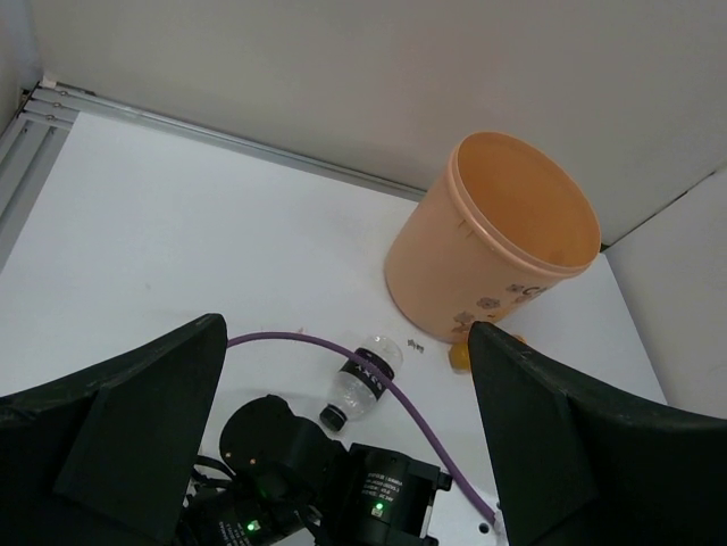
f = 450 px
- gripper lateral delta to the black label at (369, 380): right: 1.2 cm
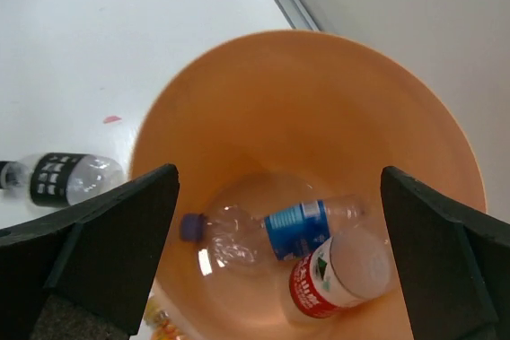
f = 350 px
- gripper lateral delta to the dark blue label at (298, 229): right: 1.2 cm
